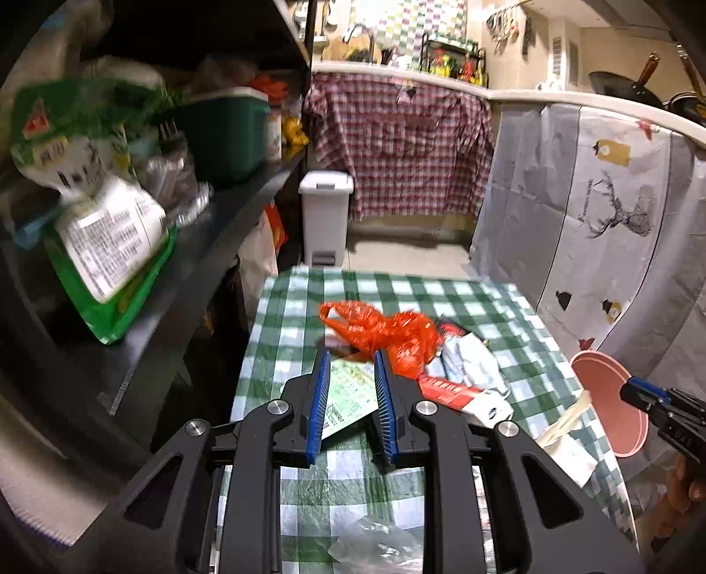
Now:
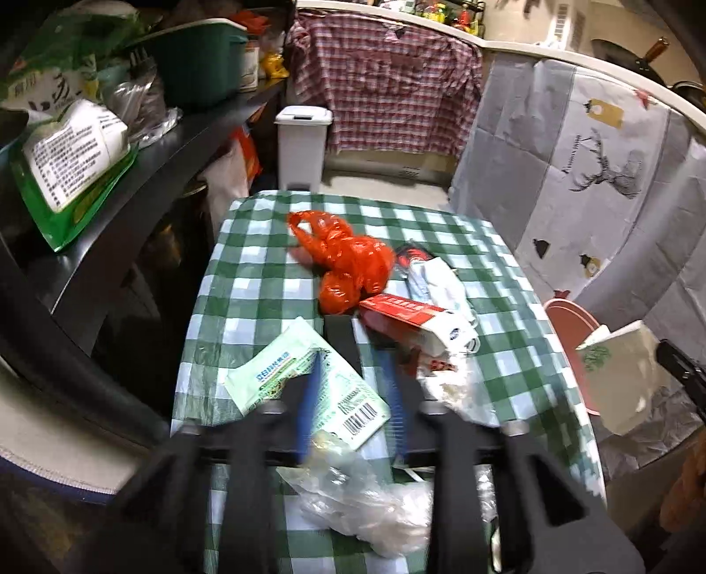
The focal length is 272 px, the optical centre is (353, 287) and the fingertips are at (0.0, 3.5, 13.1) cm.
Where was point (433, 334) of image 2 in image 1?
[473, 416]
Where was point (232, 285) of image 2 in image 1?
[273, 367]
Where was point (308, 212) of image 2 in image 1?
[344, 297]
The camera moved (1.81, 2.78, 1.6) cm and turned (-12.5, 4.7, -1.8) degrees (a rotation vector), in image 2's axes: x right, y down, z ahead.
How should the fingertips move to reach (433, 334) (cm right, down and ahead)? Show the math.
Match in image 1: (473, 416)
Lens distortion: too large to triangulate
Depth ≈ 19.7 cm
Right of the camera ≈ 6.0 cm
Down from the camera ≈ 3.5 cm
From the fingertips = (right, down, depth) - fingertips = (6.0, 3.5, 19.7) - (0.0, 3.5, 13.1) = (6.0, 0.0, 6.6) cm
Between the fingers? no
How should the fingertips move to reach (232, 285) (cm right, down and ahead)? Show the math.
Match in image 1: (273, 367)
Lens distortion: too large to triangulate
Depth ≈ 29.4 cm
Right of the camera ≈ -14.1 cm
Down from the camera ≈ -0.3 cm
From the fingertips = (right, down, depth) - fingertips = (-14.1, -0.3, 29.4) - (0.0, 3.5, 13.1) = (-14.1, -3.8, 16.3) cm
Between the fingers? no
